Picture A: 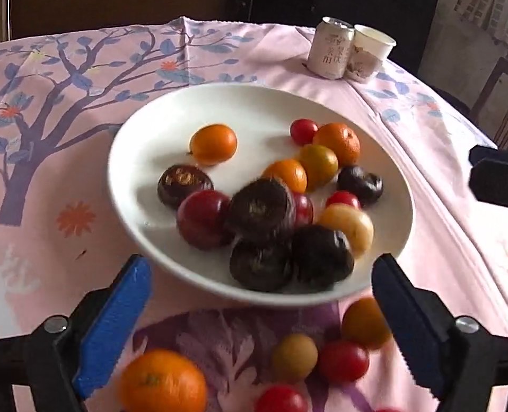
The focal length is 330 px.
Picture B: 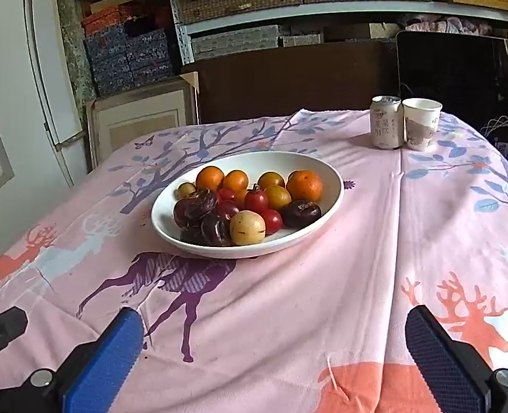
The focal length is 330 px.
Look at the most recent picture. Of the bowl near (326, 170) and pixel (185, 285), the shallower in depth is pixel (185, 285).
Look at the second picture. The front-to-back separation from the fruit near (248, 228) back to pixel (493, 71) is 59.5 cm.
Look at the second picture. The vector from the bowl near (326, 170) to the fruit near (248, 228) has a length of 17.2 cm.
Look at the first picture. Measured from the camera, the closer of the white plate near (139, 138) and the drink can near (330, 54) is the white plate.
